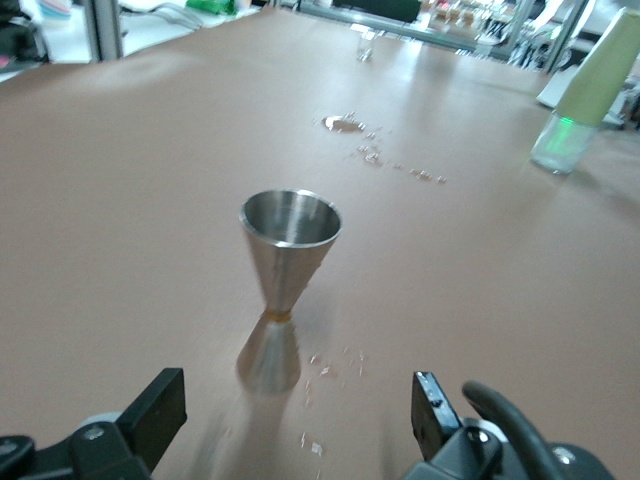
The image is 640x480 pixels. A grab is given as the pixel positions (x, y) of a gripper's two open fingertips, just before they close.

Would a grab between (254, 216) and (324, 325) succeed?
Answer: Yes

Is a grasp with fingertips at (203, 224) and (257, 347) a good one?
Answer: No

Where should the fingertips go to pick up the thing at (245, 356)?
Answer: [[215, 252], [351, 274]]

